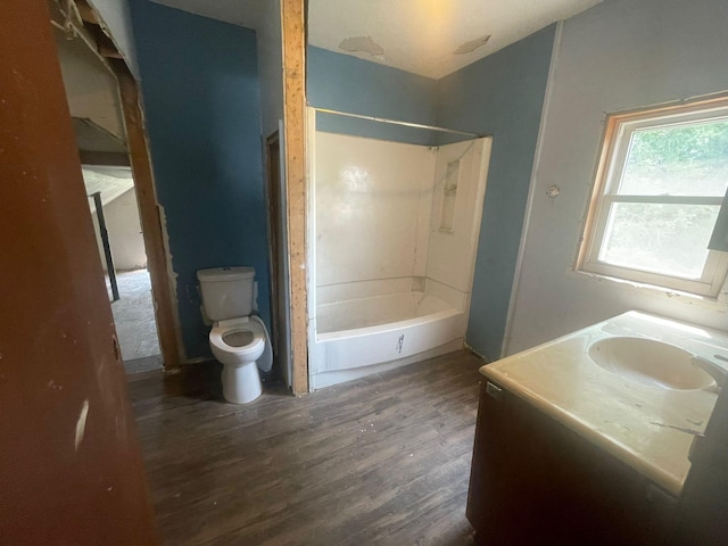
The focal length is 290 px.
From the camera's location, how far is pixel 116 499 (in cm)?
53

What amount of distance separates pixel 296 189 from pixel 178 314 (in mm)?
1465

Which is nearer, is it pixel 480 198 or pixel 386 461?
pixel 386 461

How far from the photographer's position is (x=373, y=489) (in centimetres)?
141

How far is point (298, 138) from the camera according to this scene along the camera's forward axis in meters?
1.59

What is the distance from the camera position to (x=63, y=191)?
0.44 meters

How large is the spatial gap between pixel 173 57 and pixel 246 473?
258cm

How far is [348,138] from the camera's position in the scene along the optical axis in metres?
2.54

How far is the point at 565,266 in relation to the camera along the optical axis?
6.13 feet

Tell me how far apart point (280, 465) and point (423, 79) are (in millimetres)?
3182

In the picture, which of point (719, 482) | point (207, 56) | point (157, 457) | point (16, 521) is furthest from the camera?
point (207, 56)

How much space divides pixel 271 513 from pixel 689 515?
1425 mm

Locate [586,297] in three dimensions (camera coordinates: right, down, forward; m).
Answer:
(1.38, 0.15, 1.77)

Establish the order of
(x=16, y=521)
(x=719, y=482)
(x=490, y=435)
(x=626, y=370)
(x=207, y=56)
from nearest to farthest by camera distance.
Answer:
(x=16, y=521), (x=719, y=482), (x=490, y=435), (x=626, y=370), (x=207, y=56)

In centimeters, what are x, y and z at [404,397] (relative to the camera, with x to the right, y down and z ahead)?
(29, 89, 206)

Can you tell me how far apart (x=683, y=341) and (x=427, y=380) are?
1.46m

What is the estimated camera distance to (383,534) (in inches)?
48.0

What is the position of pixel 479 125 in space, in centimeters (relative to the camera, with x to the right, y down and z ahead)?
(95, -121, 235)

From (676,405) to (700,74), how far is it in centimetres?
149

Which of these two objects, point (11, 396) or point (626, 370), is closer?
point (11, 396)

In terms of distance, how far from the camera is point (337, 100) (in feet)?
7.89

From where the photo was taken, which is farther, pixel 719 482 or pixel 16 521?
pixel 719 482

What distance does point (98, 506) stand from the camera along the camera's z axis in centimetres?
48
